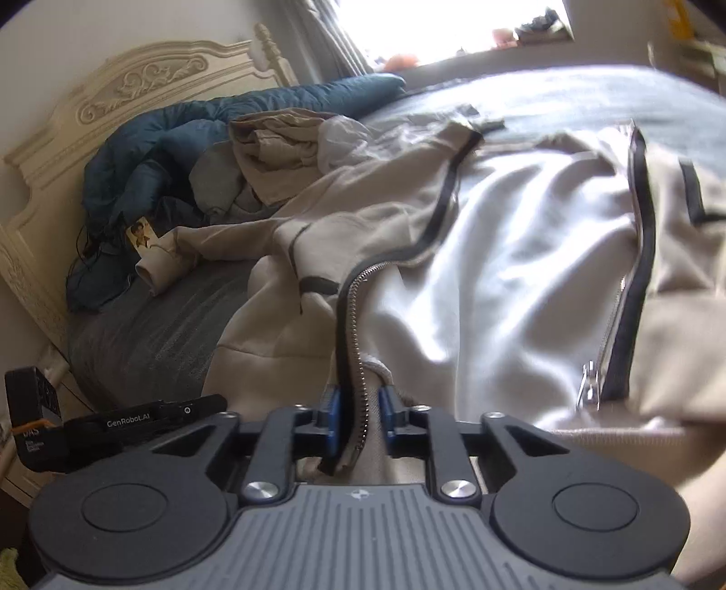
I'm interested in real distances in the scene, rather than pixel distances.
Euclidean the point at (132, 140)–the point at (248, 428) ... 1.196 meters
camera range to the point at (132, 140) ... 0.824 meters
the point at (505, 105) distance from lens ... 0.649 meters
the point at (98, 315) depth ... 0.680 meters
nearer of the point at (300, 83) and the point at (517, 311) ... the point at (517, 311)
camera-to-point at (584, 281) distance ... 0.191 meters
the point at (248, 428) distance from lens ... 0.085 meters
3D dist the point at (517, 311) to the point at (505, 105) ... 0.713 meters
